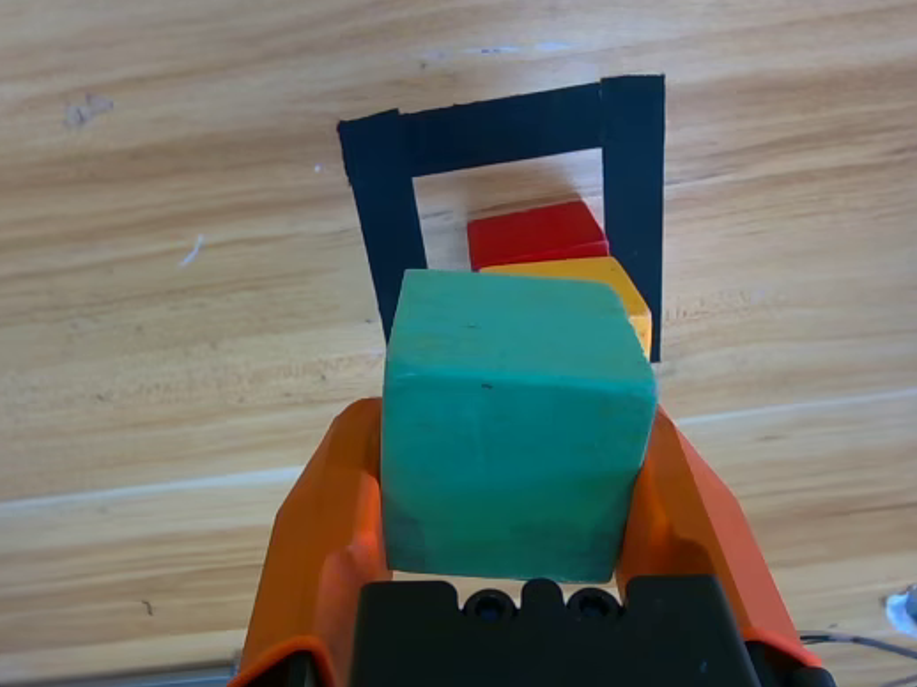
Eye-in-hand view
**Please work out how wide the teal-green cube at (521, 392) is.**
Looks like 3.9cm.

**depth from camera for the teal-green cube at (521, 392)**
10.1cm or so.

